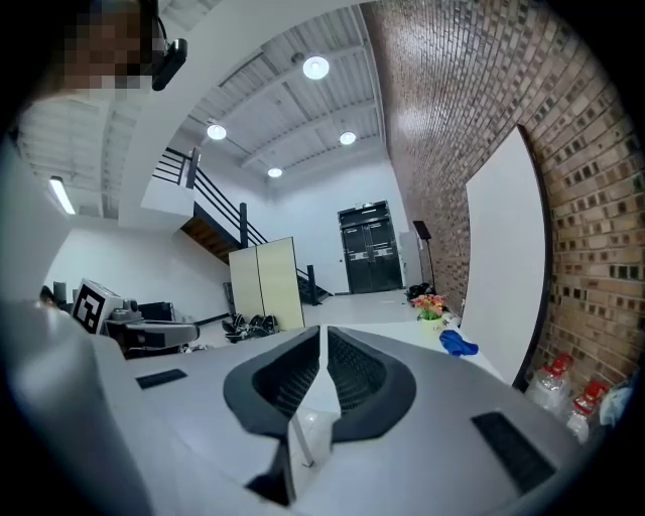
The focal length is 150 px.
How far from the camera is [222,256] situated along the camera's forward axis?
4.204m

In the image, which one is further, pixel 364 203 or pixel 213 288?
pixel 364 203

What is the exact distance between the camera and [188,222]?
3.064m

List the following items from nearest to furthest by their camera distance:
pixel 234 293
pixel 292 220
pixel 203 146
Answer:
pixel 234 293, pixel 203 146, pixel 292 220

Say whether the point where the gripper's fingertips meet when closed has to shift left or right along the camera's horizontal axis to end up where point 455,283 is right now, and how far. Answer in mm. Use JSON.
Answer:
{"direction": "right", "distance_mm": 2031}

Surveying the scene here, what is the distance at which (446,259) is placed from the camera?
6.886ft

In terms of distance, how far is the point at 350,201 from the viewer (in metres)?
5.651

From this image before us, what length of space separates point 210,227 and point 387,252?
5.464 meters

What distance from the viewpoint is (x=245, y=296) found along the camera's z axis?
310.8cm

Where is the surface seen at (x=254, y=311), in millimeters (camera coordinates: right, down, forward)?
(-1473, 1236, 3012)

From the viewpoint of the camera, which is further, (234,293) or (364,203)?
(364,203)

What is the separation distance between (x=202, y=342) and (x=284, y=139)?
6.267 metres

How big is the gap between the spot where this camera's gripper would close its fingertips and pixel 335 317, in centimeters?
357.1

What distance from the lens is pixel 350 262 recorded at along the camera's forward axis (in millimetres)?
5673

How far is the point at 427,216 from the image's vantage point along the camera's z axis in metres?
2.700

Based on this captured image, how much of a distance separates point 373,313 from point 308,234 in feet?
13.362

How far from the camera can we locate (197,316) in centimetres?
319.7

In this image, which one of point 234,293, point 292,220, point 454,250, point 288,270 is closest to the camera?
point 454,250

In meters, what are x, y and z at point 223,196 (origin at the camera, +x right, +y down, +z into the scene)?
(-2.569, -1.521, 3.381)

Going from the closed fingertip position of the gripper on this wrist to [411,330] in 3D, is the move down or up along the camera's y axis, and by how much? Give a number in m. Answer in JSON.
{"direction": "down", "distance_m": 0.345}

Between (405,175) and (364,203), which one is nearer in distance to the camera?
(405,175)

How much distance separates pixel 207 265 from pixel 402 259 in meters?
5.765

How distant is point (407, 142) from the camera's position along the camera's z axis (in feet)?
8.392

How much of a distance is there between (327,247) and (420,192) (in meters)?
3.845

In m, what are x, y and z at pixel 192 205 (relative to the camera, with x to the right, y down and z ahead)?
(-2.710, -1.040, 2.527)

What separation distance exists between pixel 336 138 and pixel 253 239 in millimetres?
4961

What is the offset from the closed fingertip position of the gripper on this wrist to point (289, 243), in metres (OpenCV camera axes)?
(-0.606, -0.266, 2.677)
